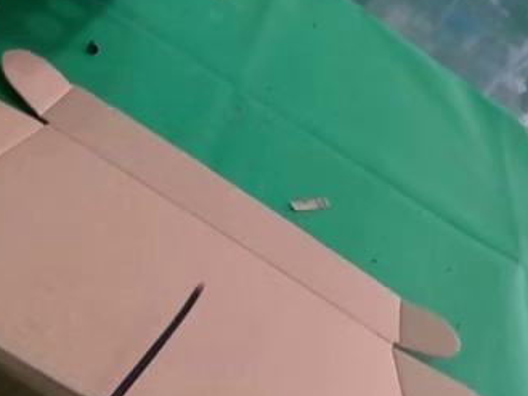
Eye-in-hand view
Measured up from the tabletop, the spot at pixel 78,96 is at 0 mm.
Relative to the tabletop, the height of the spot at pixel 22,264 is 40 mm.
